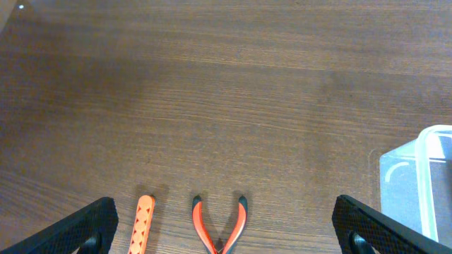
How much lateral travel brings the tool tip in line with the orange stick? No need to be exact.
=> 11 cm left
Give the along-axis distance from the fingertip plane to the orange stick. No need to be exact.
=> Approx. 16 cm
